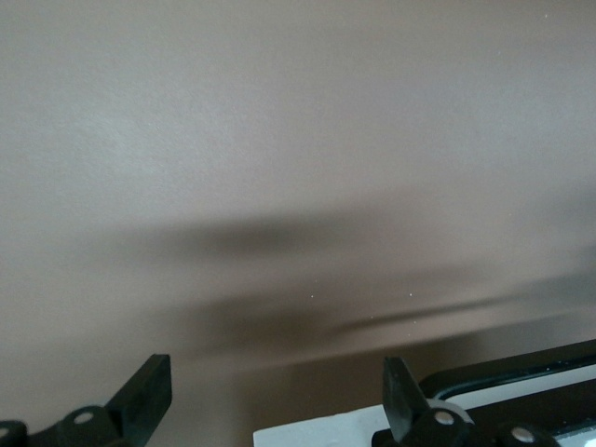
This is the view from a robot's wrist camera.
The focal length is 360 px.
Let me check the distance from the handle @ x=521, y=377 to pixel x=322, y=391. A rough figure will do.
180 mm
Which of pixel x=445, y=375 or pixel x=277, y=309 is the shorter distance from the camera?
pixel x=445, y=375
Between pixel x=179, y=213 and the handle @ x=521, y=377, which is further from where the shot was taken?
pixel x=179, y=213
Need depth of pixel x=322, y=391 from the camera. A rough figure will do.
329 mm
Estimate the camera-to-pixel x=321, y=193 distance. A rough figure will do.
305 mm
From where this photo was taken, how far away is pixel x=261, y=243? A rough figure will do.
297 mm
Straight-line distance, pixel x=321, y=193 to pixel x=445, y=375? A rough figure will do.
167 mm
